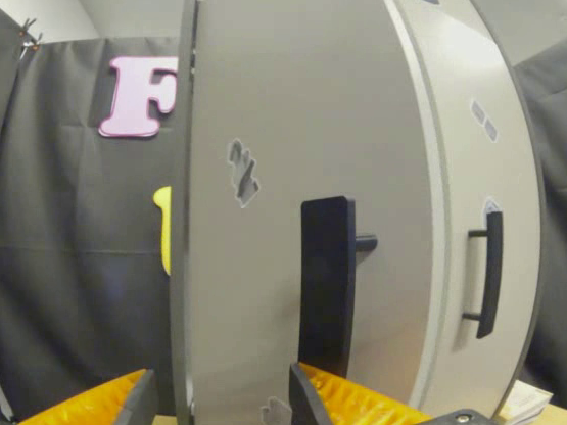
What depth does the camera see pixel (x=207, y=145) at in centimetres? Number only.
=> 33.1
Where along the depth axis is pixel (x=11, y=367), counting from the camera in centimetres? Number only.
=> 59.3
I need to know: is pixel (x=79, y=155) over 40 cm from the camera?
=> yes
Pixel (x=95, y=36) and pixel (x=56, y=107): which is further from the camera?
=> pixel (x=95, y=36)
